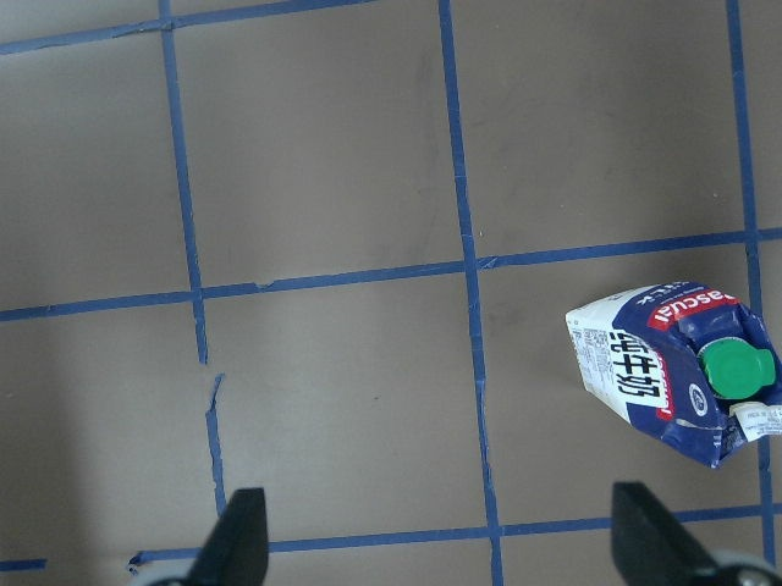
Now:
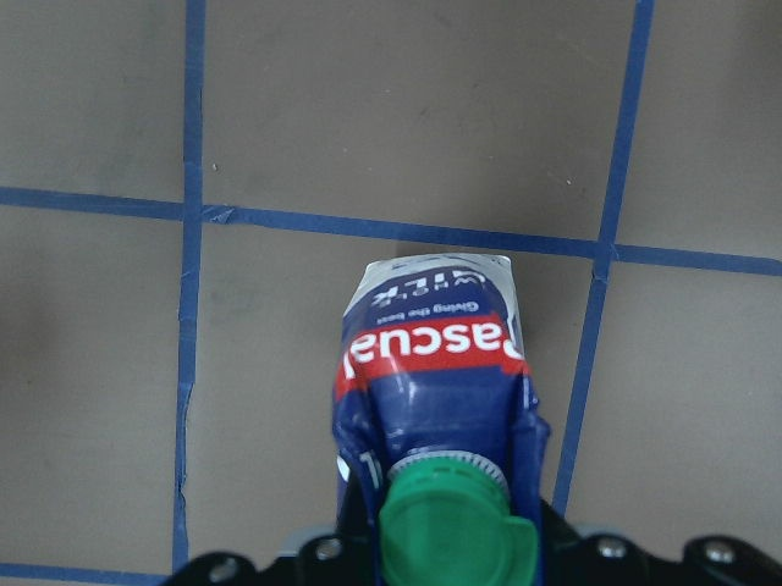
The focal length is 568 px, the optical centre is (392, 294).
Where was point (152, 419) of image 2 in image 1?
[460, 410]
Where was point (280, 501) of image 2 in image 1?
[556, 456]
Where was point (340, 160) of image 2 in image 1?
[560, 213]
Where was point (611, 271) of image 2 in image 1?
[759, 248]
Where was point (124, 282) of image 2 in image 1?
[432, 319]
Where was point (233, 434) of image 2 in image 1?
[517, 411]
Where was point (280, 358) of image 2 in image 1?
[541, 351]
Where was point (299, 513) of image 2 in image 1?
[572, 463]
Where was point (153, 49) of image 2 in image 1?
[434, 171]
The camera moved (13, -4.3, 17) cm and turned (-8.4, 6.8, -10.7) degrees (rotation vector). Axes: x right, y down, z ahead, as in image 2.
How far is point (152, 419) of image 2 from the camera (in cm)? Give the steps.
Match in image 1: (460, 410)
Lens distortion: small
Corrected for the turn = (460, 410) rotated by (8.4, -6.8, 10.7) degrees = (377, 329)
Disparity in x = 377 - 152 = 225 px
Pixels from centre = 377 - 392 = -15 px
Depth = (focal length * move right - pixels from centre * move ahead) / disparity = (568 * 13 - (-15) * 17) / 225 = (7384 - (-255)) / 225 = 7639 / 225 = 34.0 cm
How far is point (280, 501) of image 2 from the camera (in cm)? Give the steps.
Match in image 1: (556, 456)
Lens distortion: small
Corrected for the turn = (556, 456) rotated by (8.4, -6.8, 10.7) degrees = (458, 386)
Disparity in x = 458 - 280 = 178 px
Pixels from centre = 458 - 392 = 66 px
Depth = (focal length * move right - pixels from centre * move ahead) / disparity = (568 * 13 - 66 * 17) / 178 = (7384 - 1122) / 178 = 6262 / 178 = 35.2 cm
